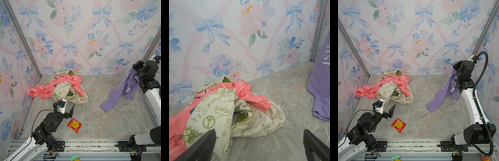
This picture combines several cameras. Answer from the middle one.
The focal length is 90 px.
approach-axis distance from the gripper tips to the cream fabric at column 215, row 111 - 14.1 centimeters
the cream fabric at column 215, row 111 L/R of the gripper - Left
